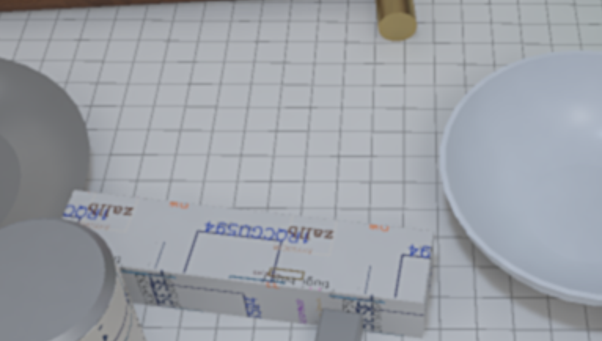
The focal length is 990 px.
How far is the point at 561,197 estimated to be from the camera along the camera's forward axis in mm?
581

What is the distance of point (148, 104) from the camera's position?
65.7 centimetres

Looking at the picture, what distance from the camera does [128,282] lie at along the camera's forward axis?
0.545 meters

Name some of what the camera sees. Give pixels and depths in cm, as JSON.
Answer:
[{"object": "box", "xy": [263, 261], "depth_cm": 52.8}]

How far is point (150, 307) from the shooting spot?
0.562 metres

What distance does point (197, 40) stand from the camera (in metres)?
0.692
